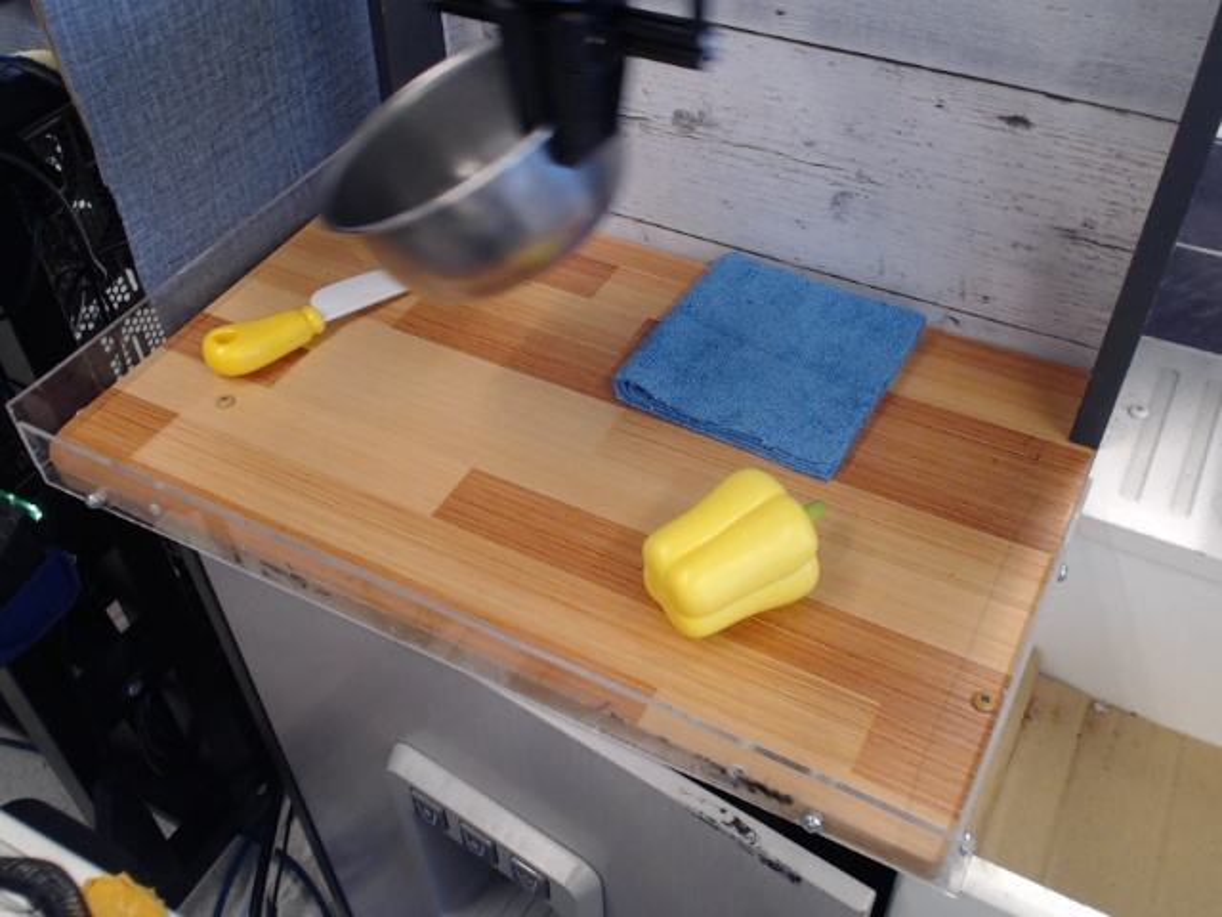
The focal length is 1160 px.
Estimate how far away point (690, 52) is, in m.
0.34
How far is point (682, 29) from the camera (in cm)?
33.5
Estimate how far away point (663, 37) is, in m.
0.34
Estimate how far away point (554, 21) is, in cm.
34.4
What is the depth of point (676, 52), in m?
0.34
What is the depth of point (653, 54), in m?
0.34
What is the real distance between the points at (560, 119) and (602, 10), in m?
0.04
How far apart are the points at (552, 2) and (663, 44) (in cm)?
4.1
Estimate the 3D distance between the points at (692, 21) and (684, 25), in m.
0.003
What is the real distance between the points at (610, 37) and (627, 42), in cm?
0.6
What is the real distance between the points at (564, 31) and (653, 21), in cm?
2.7
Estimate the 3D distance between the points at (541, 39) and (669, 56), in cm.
4.7
